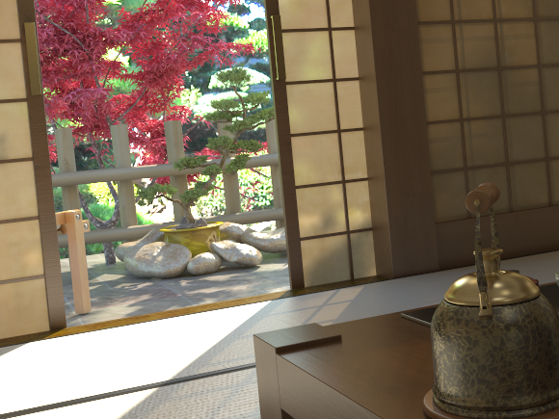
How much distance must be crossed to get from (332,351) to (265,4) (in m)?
2.76

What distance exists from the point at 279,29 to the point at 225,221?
9.13 feet

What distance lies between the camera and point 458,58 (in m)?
4.24

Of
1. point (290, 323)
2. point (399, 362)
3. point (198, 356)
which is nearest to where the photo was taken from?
point (399, 362)

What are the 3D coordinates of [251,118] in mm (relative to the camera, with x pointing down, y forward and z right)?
(-619, 5843, -193)

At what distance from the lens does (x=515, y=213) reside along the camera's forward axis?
171 inches

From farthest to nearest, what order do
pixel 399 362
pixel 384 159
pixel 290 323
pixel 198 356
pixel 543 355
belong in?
pixel 384 159 → pixel 290 323 → pixel 198 356 → pixel 399 362 → pixel 543 355

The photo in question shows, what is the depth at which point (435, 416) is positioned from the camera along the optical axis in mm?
1101

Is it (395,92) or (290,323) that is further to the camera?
(395,92)

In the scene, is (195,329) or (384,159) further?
(384,159)

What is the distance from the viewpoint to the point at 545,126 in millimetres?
4439

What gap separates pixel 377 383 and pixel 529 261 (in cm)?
302

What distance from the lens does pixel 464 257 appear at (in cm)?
425

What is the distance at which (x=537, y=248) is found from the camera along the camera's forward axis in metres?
4.40

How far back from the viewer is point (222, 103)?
225 inches

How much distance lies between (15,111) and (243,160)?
8.23ft

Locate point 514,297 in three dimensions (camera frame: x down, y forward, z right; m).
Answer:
(0.11, 1.07, 0.30)

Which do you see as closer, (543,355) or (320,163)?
(543,355)

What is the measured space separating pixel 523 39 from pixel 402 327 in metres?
3.14

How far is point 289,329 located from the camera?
5.49 ft

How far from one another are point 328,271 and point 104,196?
622 centimetres

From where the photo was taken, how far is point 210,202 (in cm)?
1035

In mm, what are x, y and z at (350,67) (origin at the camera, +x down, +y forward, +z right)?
(-698, 4166, 348)
